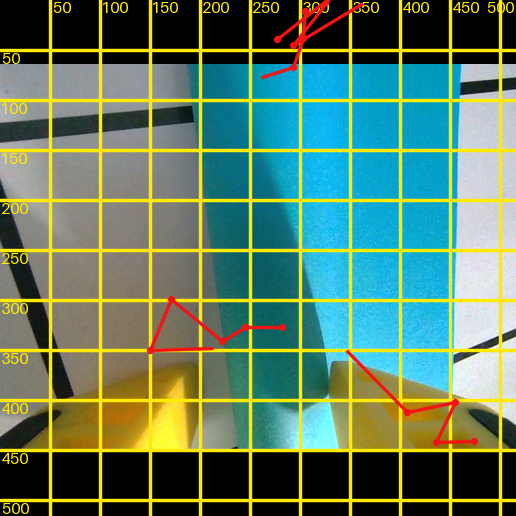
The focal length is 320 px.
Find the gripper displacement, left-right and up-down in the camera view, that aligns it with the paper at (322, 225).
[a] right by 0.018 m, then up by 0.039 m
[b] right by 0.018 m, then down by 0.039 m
[a]
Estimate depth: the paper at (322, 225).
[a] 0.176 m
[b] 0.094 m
[b]
